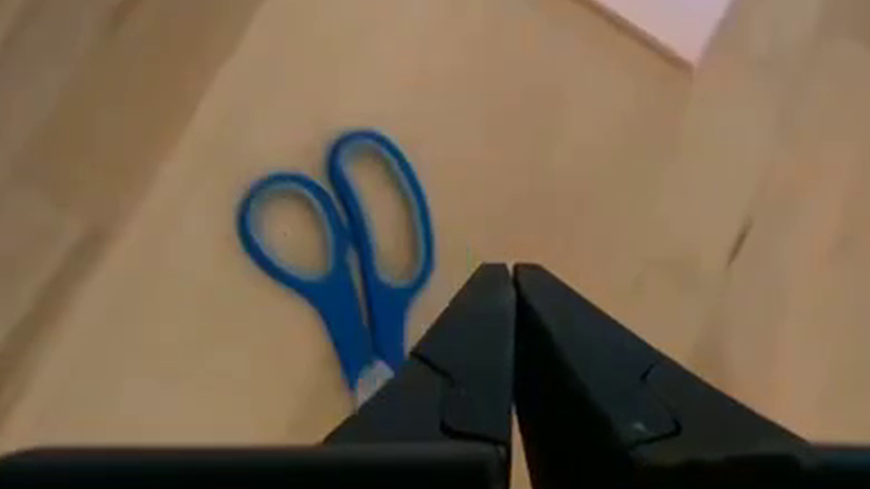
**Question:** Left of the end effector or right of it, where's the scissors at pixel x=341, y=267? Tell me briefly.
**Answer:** Left, judging by the image.

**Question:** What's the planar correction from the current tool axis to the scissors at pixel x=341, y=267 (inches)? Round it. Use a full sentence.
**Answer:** Move the gripper 2 in to the left and 3 in down.

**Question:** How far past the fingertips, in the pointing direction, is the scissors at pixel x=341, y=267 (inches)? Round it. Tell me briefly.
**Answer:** Approx. 6 in.

